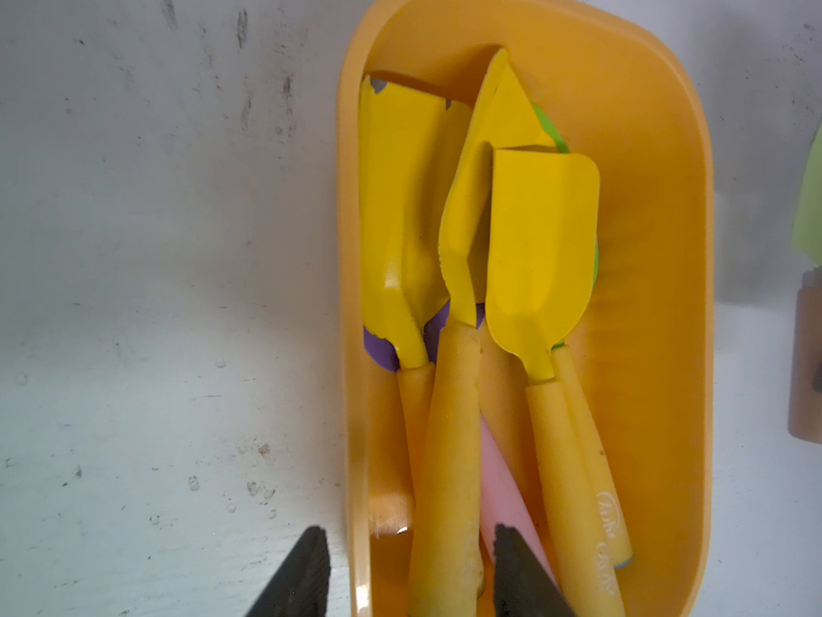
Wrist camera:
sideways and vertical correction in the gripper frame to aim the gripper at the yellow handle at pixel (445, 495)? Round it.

1 cm to the right, 3 cm down

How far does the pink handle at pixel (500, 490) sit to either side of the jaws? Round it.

4 cm to the right

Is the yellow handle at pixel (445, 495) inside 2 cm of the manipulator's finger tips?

No

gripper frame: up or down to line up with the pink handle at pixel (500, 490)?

Down

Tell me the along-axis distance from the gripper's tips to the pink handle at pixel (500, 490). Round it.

6 cm

